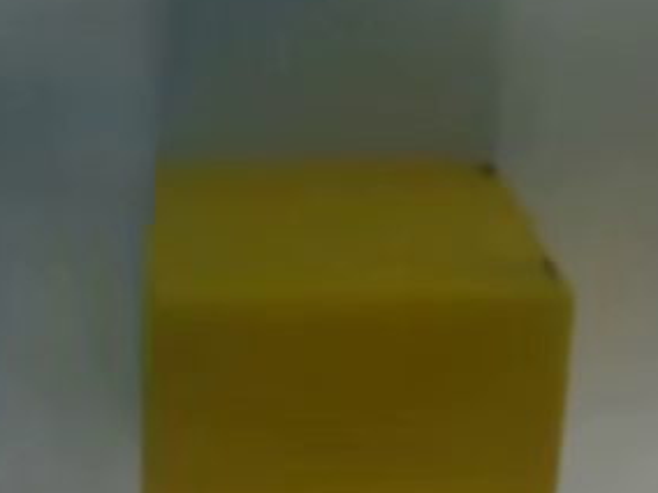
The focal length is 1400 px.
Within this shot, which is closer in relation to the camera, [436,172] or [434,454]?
[434,454]

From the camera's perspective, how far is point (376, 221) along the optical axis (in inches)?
5.73

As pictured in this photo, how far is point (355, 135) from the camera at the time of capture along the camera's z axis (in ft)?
0.509

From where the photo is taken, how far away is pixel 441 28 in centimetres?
14.9

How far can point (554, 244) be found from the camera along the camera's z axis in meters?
0.159

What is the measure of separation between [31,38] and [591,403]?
0.076 m

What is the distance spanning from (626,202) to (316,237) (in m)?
0.038

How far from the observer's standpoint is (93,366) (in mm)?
159

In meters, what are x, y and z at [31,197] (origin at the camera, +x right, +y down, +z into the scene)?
(-0.032, -0.005, 0.151)

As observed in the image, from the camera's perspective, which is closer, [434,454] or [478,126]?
[434,454]

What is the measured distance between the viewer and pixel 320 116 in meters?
0.154

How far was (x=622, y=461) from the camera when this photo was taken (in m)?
0.169

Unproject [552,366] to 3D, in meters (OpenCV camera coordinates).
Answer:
(0.020, 0.011, 0.130)

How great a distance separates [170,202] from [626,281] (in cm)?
5.2

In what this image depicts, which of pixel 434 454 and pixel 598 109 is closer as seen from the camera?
pixel 434 454

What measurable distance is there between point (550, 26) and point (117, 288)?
5.5cm

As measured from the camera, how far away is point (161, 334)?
126 millimetres

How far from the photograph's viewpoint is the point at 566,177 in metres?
0.156

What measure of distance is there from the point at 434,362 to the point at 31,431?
0.055 meters

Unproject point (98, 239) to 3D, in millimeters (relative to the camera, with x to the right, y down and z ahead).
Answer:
(-25, -1, 153)
